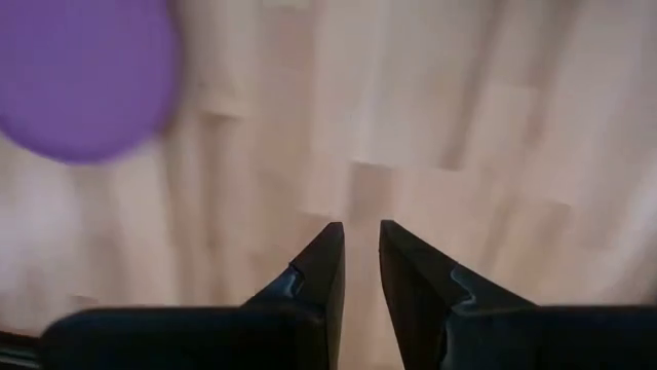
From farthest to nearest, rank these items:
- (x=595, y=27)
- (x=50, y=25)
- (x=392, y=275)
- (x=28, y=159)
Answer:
(x=28, y=159) → (x=50, y=25) → (x=595, y=27) → (x=392, y=275)

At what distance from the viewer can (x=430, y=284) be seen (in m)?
0.067

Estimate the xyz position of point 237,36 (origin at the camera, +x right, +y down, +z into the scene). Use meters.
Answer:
(-0.067, -0.111, 0.245)

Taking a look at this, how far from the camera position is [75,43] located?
0.256 meters

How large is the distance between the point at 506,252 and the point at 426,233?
0.070m

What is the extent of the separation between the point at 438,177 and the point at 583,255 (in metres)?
0.142

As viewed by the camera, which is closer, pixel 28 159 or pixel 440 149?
pixel 440 149

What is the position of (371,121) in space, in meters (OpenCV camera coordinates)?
(0.034, -0.050, 0.257)

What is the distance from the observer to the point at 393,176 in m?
0.271

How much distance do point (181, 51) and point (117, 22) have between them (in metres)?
0.051

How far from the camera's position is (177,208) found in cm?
30.8

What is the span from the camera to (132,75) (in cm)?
26.2

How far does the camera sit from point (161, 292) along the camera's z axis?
0.349m

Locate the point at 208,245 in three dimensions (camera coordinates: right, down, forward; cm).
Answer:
(-11.4, 5.6, 31.9)

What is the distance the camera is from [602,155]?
0.244 m

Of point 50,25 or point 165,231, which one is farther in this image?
point 165,231

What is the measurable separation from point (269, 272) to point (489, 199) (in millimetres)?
209

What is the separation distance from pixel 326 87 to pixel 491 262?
8.07 inches

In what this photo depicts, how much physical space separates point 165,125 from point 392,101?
18.8 centimetres

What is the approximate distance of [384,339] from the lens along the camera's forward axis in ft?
1.104

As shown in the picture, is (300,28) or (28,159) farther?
(28,159)

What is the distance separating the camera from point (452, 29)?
226 millimetres

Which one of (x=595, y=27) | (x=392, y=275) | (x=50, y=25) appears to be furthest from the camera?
(x=50, y=25)
